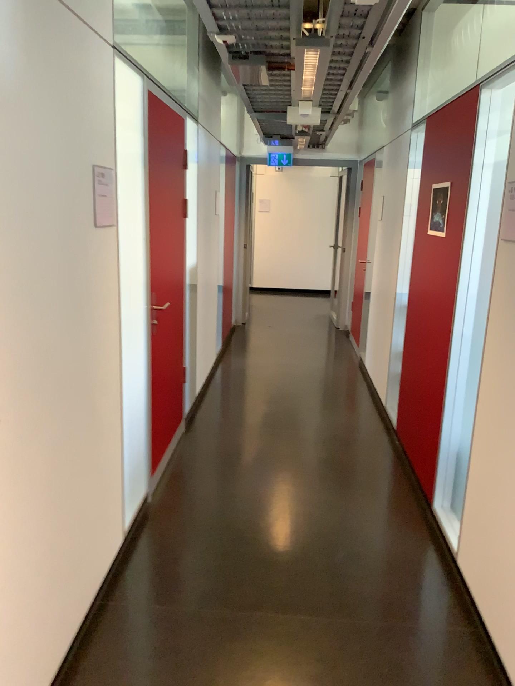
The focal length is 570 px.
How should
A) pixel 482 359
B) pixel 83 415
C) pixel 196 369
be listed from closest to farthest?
1. pixel 83 415
2. pixel 482 359
3. pixel 196 369

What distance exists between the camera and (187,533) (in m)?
2.82

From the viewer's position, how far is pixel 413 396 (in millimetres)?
3473

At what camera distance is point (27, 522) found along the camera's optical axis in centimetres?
156

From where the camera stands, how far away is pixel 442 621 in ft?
7.40

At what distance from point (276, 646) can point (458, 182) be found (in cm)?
227

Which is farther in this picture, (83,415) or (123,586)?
(123,586)

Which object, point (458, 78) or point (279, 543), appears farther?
point (458, 78)

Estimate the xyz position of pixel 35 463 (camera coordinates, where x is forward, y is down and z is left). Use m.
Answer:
(1.60, 0.36, 0.62)

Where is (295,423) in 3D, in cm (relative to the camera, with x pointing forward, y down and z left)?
(431, 66, -29)

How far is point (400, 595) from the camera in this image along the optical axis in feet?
7.89

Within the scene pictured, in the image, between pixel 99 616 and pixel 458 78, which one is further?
pixel 458 78

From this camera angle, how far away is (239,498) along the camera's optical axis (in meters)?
3.17

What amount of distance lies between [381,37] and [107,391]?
201 cm

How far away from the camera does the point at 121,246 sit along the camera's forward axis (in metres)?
2.50

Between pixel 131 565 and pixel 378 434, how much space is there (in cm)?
219

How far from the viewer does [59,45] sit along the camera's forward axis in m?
1.66

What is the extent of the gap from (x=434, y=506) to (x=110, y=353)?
1.81m

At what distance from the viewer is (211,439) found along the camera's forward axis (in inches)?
157

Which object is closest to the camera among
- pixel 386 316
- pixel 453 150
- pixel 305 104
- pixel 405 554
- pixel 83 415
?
pixel 83 415

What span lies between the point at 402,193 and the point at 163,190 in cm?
201

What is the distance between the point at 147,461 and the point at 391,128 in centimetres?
345

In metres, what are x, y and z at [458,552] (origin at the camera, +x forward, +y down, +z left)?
(2.46, 0.93, -0.87)
